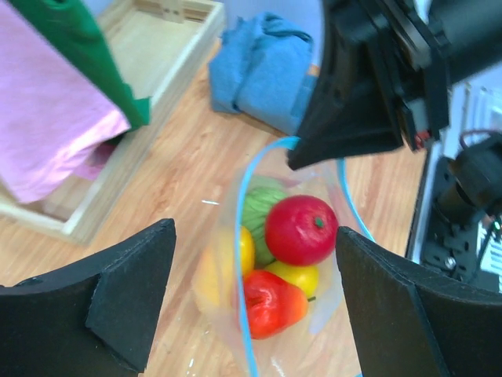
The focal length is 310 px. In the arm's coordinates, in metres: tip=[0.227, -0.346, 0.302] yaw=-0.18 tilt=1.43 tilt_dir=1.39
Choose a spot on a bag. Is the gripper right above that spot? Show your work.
Bag: pixel (299, 351)
Going straight down, the gripper lands at: (258, 300)
Offset right in the image ≈ 0.048 m
Offset up in the image ≈ -0.030 m
Image right, in the arm's axes = (cos(yaw), sin(yaw)) = (cos(-0.18), sin(-0.18)) = (0.984, -0.179)
Image up, in the arm's axes = (-sin(yaw), cos(yaw)) = (0.179, 0.984)
Move = offset right × image right + offset up × image up = 0.048 × (0.984, -0.179) + (-0.030) × (0.179, 0.984) = (0.042, -0.038) m
New position = tip + move = (0.227, -0.346) + (0.042, -0.038) = (0.269, -0.384) m
Distance to move = √(0.042² + (-0.038)²) = 0.057 m
Lined up (within 0.02 m)? 0.057 ≥ 0.02, so no
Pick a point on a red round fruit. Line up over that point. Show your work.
Red round fruit: pixel (302, 224)
Going straight down, the gripper lands at: (258, 300)
Offset right in the image ≈ 0.043 m
Offset up in the image ≈ 0.073 m
Image right, in the arm's axes = (cos(yaw), sin(yaw)) = (cos(-0.18), sin(-0.18)) = (0.984, -0.179)
Image up, in the arm's axes = (-sin(yaw), cos(yaw)) = (0.179, 0.984)
Move = offset right × image right + offset up × image up = 0.043 × (0.984, -0.179) + 0.073 × (0.179, 0.984) = (0.055, 0.064) m
New position = tip + move = (0.227, -0.346) + (0.055, 0.064) = (0.282, -0.282) m
Distance to move = √(0.055² + 0.064²) = 0.084 m
Lined up before moving (within 0.02 m)? 0.084 ≥ 0.02, so no
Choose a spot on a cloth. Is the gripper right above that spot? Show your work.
Cloth: pixel (259, 78)
Going straight down, the gripper lands at: (258, 300)
Offset right in the image ≈ -0.006 m
Offset up in the image ≈ 0.373 m
Image right, in the arm's axes = (cos(yaw), sin(yaw)) = (cos(-0.18), sin(-0.18)) = (0.984, -0.179)
Image up, in the arm's axes = (-sin(yaw), cos(yaw)) = (0.179, 0.984)
Move = offset right × image right + offset up × image up = -0.006 × (0.984, -0.179) + 0.373 × (0.179, 0.984) = (0.061, 0.368) m
New position = tip + move = (0.227, -0.346) + (0.061, 0.368) = (0.288, 0.022) m
Distance to move = √(0.061² + 0.368²) = 0.373 m
Lined up (within 0.02 m)? 0.373 ≥ 0.02, so no
